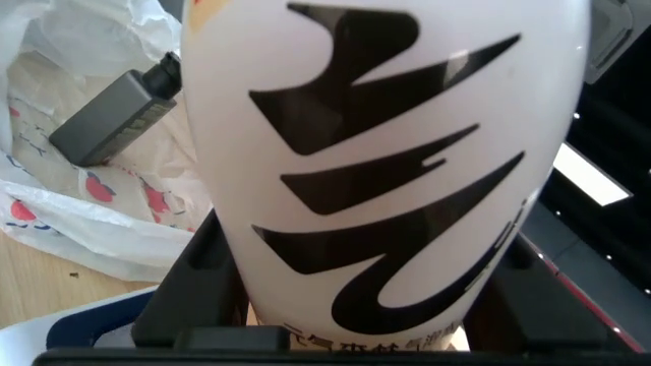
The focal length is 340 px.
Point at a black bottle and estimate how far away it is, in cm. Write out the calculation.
Pixel: (129, 106)
Edge pixels: (105, 89), (142, 133)
Apparent size = sqrt((142 - 105)^2 + (133 - 89)^2) = 57 px
True size: about 5.4 cm
Depth = focal length * true size / apparent size = 340 * 5.4 / 57 = 32.2 cm
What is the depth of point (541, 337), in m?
0.065
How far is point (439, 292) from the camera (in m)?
0.069
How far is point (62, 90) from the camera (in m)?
0.356
